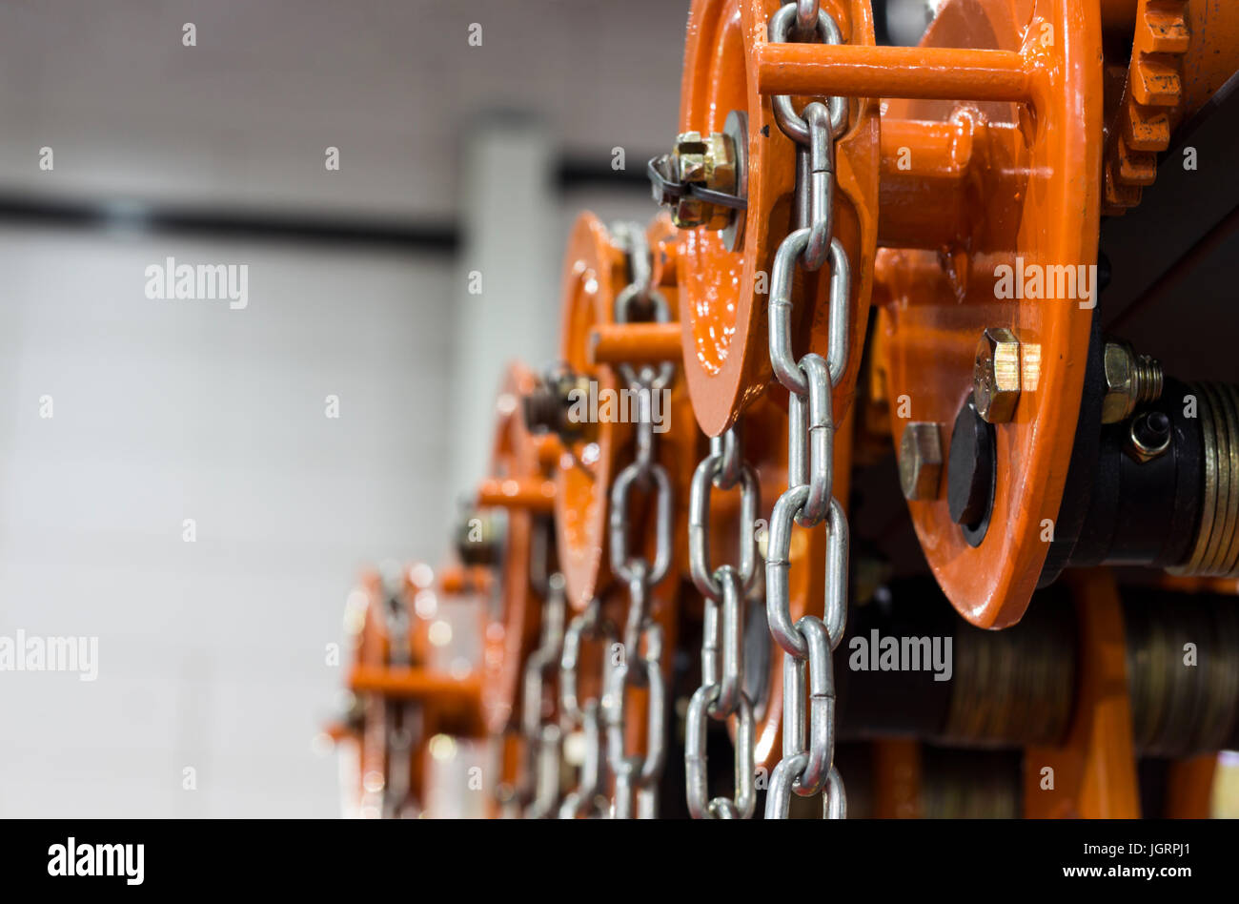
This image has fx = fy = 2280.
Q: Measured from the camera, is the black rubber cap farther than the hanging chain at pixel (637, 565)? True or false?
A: False.
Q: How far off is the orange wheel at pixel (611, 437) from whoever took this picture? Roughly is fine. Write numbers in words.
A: Six hundred twenty-two millimetres.
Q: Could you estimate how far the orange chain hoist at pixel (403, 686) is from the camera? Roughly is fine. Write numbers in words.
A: One thousand five millimetres.
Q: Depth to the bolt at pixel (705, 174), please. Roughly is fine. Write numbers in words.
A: Four hundred eighty-one millimetres.
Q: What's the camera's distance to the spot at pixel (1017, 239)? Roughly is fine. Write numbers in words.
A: Four hundred fifty-two millimetres.
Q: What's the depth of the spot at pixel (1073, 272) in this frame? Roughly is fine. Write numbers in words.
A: Four hundred thirty millimetres.
